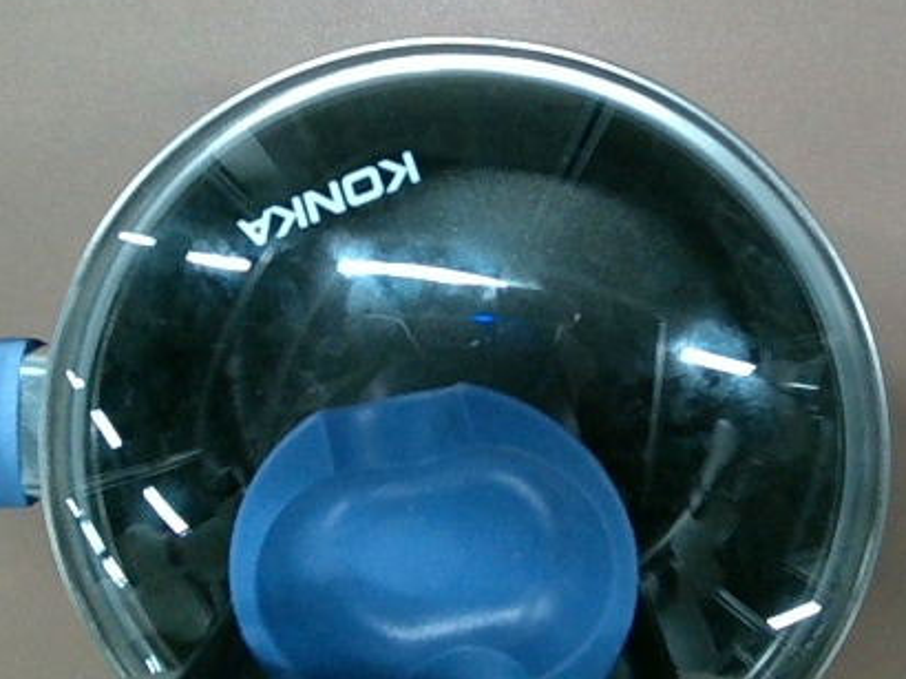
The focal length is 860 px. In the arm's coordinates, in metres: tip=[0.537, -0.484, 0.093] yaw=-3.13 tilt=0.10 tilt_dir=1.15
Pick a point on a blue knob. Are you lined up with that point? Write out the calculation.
Blue knob: pixel (432, 567)
Where the gripper would land: (445, 623)
Error right in the image ≈ 0.003 m
Error up in the image ≈ 0.031 m
Image right, in the arm's axes = (cos(yaw), sin(yaw)) = (cos(-3.13), sin(-3.13)) = (-1.000, -0.012)
Image up, in the arm's axes = (-sin(yaw), cos(yaw)) = (0.012, -1.000)
Move = error right · image right + error up · image up = 0.003 · (-1.000, -0.012) + 0.031 · (0.012, -1.000) = (-0.003, -0.031) m
Target = tip + move = (0.537, -0.484) + (-0.003, -0.031) = (0.534, -0.515) m
Length of the move = √((-0.003)² + (-0.031)²) = 0.031 m
Lined up (within 0.02 m)? 0.031 ≥ 0.02, so no
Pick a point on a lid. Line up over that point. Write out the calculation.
Lid: pixel (471, 401)
Where the gripper would land: (445, 623)
Error right in the image ≈ 0.008 m
Error up in the image ≈ 0.051 m
Image right, in the arm's axes = (cos(yaw), sin(yaw)) = (cos(-3.13), sin(-3.13)) = (-1.000, -0.012)
Image up, in the arm's axes = (-sin(yaw), cos(yaw)) = (0.012, -1.000)
Move = error right · image right + error up · image up = 0.008 · (-1.000, -0.012) + 0.051 · (0.012, -1.000) = (-0.007, -0.051) m
Target = tip + move = (0.537, -0.484) + (-0.007, -0.051) = (0.530, -0.535) m
Length of the move = √((-0.007)² + (-0.051)²) = 0.051 m
Lined up to begin with (within 0.02 m)? 0.051 ≥ 0.02, so no
